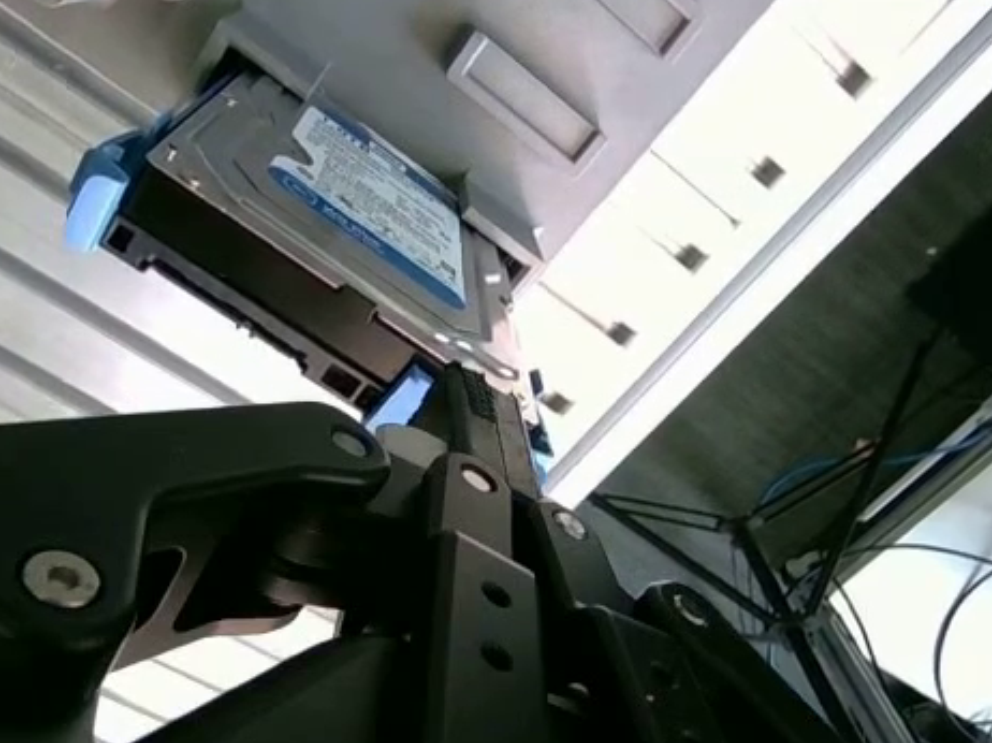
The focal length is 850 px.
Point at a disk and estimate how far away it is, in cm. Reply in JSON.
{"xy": [348, 207], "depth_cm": 21.5}
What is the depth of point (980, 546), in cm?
127.8
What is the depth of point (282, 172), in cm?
20.2
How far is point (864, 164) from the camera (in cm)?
31.1
